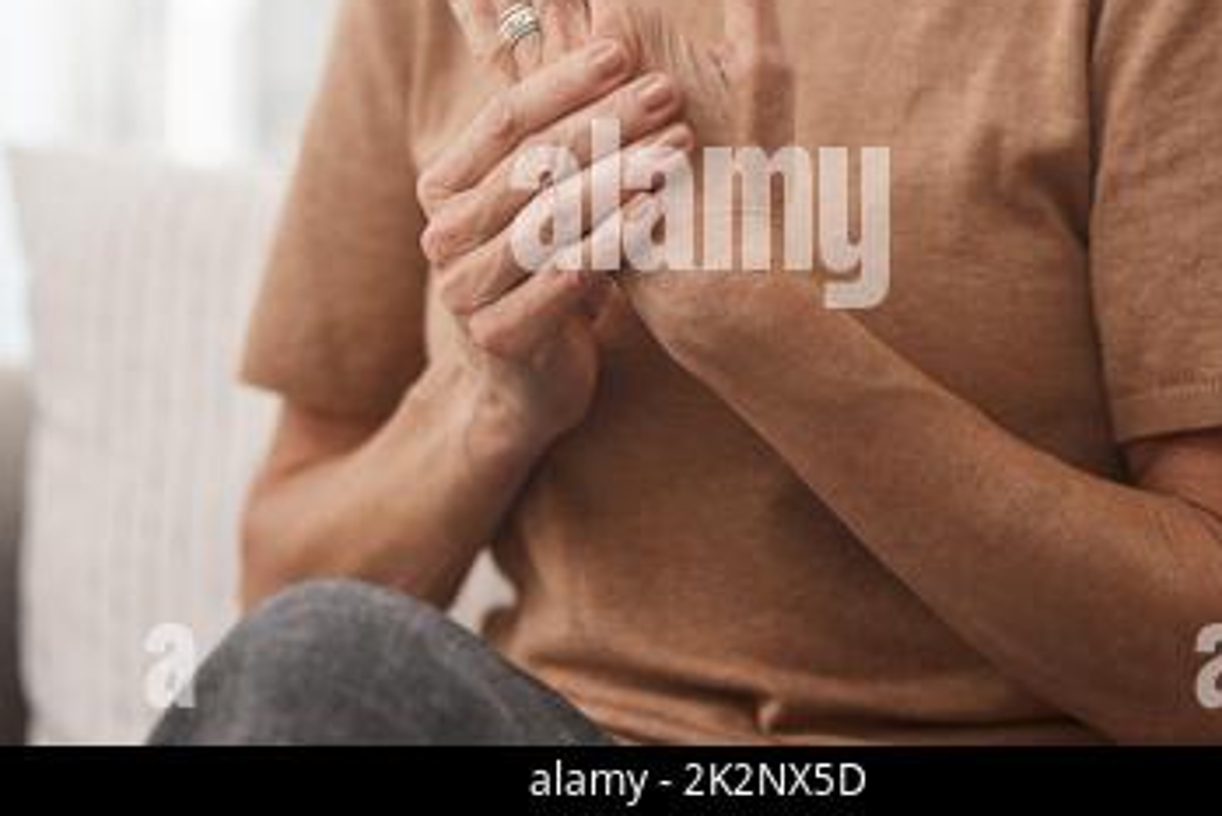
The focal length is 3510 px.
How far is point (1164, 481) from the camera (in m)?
1.163
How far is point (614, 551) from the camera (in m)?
1.228
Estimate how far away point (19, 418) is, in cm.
164.5
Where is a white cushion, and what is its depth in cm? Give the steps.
Pixel: (138, 425)
Endpoints: (124, 740), (145, 159)
Span in pixels = sqrt((145 - 124)**2 + (740 - 159)**2) = 581 px
Physical span ~ 26.0 cm
Depth = focal length * physical span / span in pixels = 3510 * 26.0 / 581 = 157.1 cm
